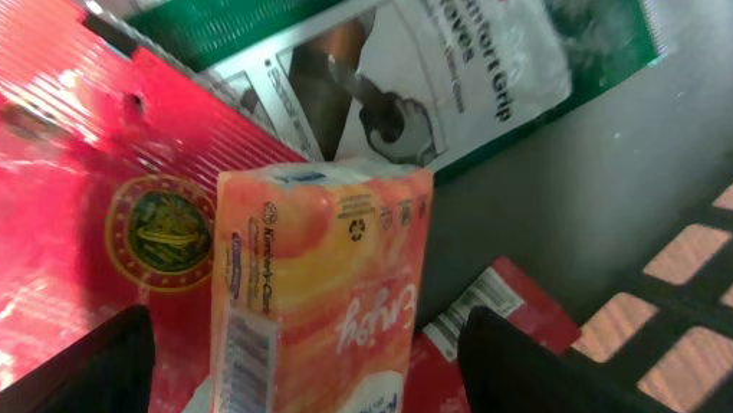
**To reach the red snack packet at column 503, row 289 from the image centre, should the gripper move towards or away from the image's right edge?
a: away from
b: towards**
b

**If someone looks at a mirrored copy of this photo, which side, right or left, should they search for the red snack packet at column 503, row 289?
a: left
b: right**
a

